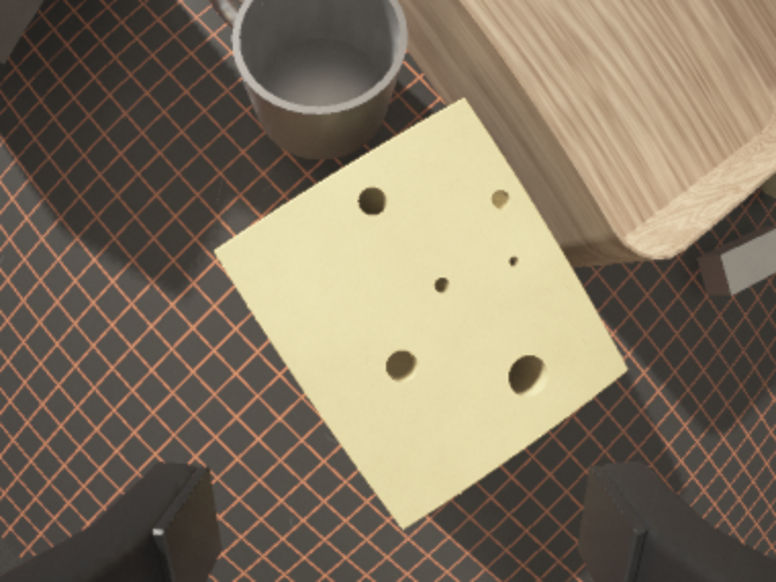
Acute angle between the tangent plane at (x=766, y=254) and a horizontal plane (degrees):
0
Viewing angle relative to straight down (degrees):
6
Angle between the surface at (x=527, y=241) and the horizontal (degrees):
0
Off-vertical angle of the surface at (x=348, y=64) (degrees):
90
